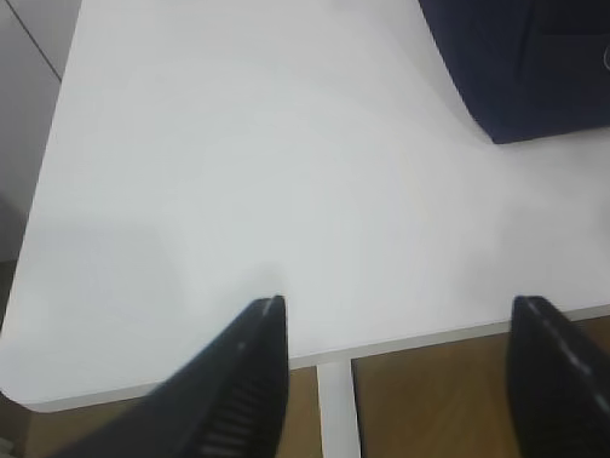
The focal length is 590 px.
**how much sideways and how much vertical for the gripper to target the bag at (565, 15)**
Right: 10.6 centimetres, up: 3.7 centimetres

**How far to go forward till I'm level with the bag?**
About 28.0 centimetres

